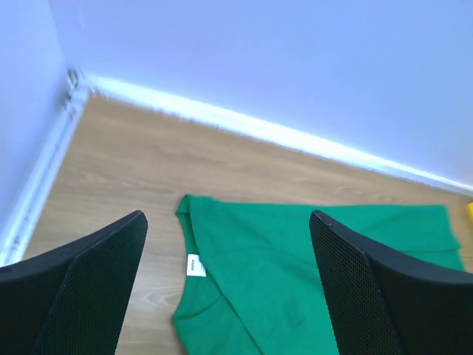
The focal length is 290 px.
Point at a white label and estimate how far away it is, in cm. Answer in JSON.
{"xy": [196, 269], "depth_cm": 43.0}
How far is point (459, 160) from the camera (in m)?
0.66
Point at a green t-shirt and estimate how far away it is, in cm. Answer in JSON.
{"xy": [259, 301], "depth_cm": 44.6}
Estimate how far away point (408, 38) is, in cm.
41.5
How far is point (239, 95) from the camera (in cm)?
52.5
